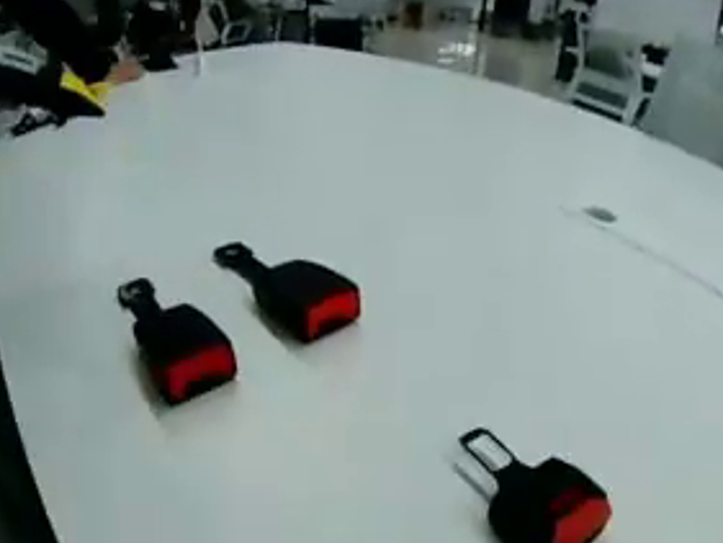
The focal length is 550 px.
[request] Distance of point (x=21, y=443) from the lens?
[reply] 29 centimeters
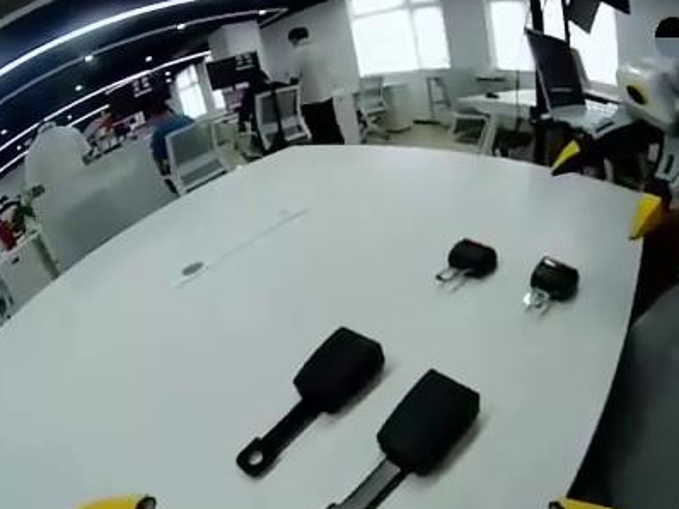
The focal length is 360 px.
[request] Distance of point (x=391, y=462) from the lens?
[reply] 23 centimeters
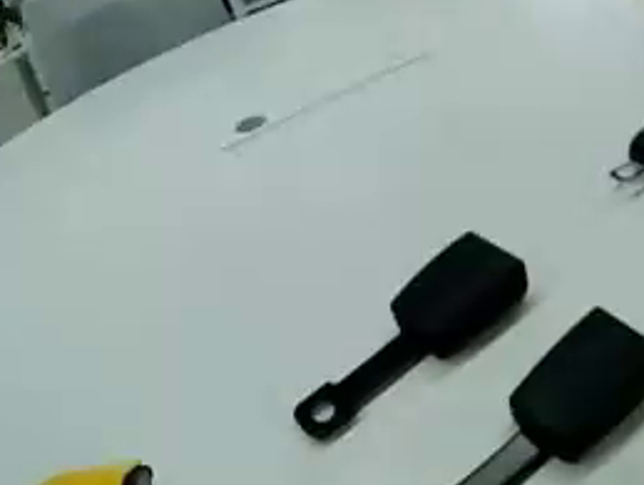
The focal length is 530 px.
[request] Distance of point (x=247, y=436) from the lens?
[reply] 30 centimeters
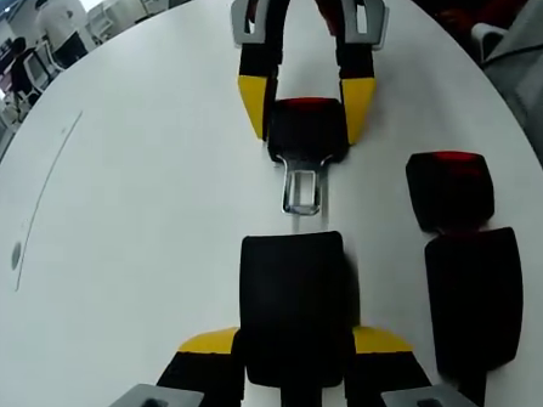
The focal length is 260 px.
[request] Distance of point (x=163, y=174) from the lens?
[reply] 20 centimeters
